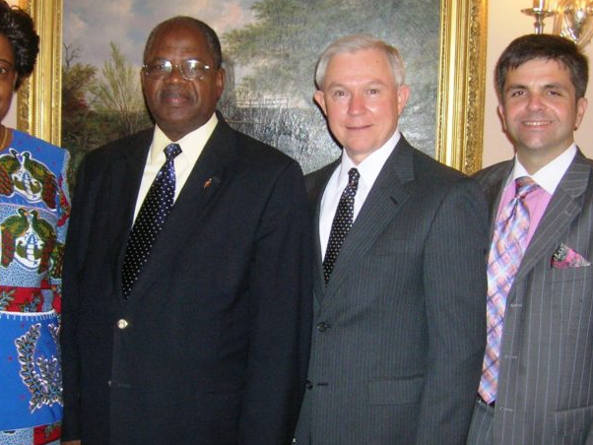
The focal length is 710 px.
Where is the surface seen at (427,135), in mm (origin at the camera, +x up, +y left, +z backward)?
(371, -554, -3026)

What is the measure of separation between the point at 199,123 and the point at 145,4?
4.96 ft

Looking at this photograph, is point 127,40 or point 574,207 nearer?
point 574,207

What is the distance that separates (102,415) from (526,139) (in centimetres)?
125

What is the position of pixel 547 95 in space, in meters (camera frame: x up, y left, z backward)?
(0.33, -0.64, -1.84)

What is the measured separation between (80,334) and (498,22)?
2200 mm

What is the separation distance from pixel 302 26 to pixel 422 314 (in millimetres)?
1705

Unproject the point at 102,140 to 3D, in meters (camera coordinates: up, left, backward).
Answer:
(0.35, 0.83, -3.01)

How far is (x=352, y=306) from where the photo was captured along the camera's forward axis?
1655 mm

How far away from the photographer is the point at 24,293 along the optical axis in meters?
1.69

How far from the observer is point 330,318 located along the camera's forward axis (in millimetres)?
1684

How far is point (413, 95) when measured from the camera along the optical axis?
9.91 feet

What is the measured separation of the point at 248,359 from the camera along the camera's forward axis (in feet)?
5.34

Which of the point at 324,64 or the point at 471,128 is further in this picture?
the point at 471,128

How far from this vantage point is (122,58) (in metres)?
3.00

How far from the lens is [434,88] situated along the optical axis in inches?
118

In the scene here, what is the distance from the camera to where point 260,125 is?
301cm

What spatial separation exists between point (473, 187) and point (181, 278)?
2.33ft

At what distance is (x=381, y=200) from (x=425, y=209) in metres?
0.11

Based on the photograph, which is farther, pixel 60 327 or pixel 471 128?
pixel 471 128

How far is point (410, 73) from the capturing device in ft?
9.84
